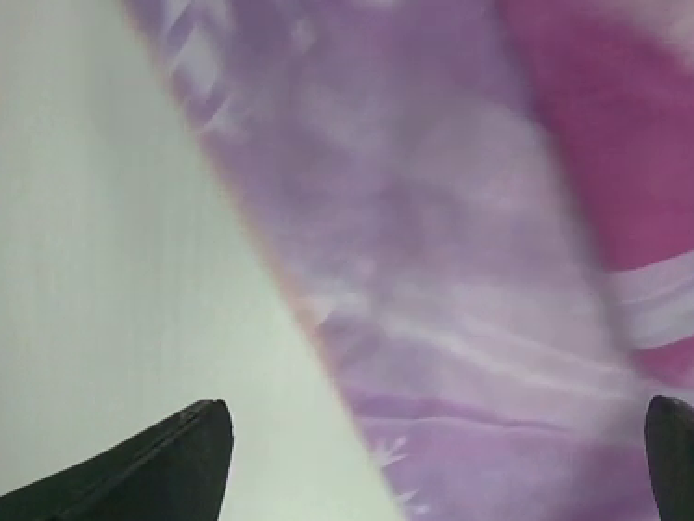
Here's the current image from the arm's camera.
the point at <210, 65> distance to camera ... 224 millimeters.
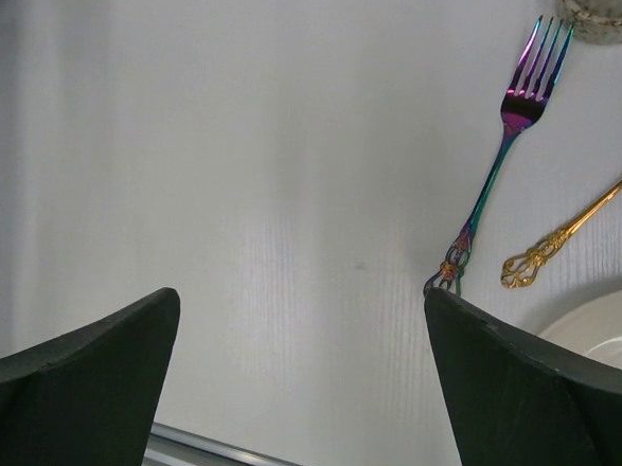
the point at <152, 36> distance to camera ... 408 millimeters.
